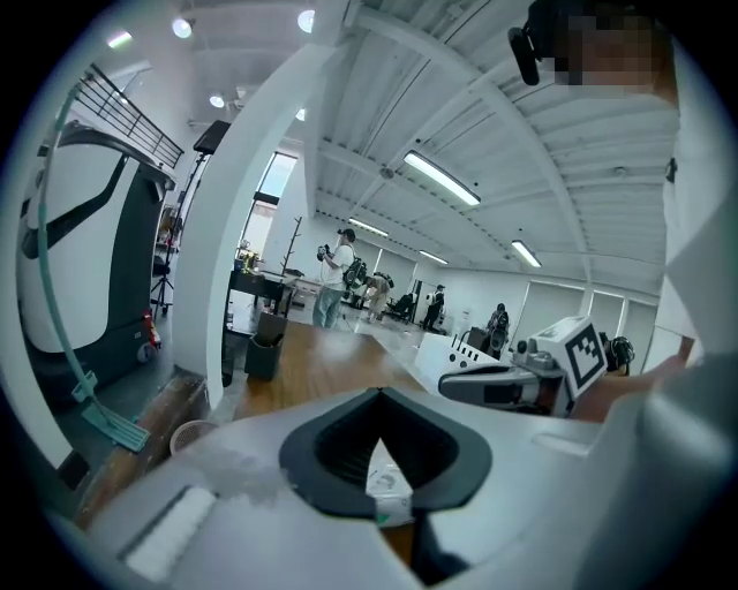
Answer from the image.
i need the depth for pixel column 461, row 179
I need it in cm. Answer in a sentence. The distance between the lens and pixel column 461, row 179 is 200.2 cm.
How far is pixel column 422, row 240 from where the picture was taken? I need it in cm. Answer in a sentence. From the lens, pixel column 422, row 240 is about 462.8 cm away.
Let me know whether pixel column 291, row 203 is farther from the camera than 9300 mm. No
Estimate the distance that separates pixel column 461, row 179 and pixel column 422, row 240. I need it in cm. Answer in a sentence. The actual distance between pixel column 461, row 179 and pixel column 422, row 240 is close to 262.9 cm.
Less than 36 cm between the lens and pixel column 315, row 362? No
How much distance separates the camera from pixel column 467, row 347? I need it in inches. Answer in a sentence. The depth of pixel column 467, row 347 is 78.3 in.
